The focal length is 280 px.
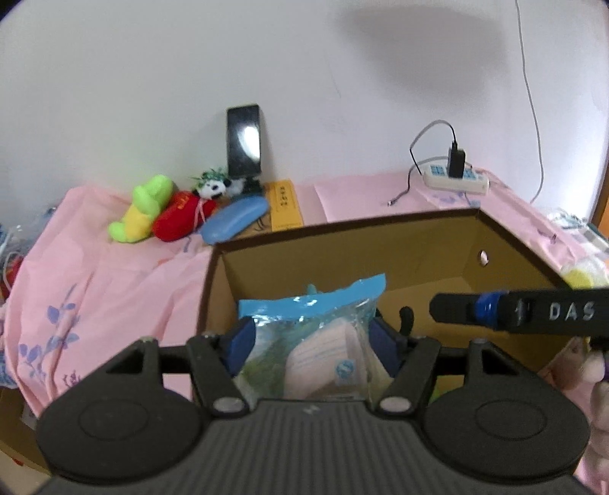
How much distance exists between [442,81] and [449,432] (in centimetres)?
74.0

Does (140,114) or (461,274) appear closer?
(461,274)

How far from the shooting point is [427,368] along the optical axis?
0.076m

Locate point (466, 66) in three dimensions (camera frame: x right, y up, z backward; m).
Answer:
(0.386, 0.474, -0.526)

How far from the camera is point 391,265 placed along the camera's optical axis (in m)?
0.330

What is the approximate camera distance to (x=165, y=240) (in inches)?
19.06

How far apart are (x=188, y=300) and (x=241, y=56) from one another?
0.489 metres

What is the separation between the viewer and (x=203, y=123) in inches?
21.37

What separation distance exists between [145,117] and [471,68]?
796 millimetres

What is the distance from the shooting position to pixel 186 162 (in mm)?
584

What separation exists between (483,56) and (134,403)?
865mm

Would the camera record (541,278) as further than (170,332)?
No

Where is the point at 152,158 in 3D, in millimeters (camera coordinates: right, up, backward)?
(-373, 224, -559)

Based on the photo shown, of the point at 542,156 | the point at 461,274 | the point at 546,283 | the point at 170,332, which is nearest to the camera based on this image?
the point at 546,283

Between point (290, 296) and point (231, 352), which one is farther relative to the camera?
point (290, 296)

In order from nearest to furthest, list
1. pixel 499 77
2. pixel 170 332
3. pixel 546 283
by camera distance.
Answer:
pixel 546 283 → pixel 170 332 → pixel 499 77

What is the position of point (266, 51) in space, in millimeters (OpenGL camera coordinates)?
(-97, 421, -476)

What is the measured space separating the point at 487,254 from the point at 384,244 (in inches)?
5.33

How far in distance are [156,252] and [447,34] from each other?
80.7 cm

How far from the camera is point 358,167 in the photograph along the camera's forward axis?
26.08 inches

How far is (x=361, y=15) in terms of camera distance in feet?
1.464

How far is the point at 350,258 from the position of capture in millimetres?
312

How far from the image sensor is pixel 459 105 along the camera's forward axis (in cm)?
59.0
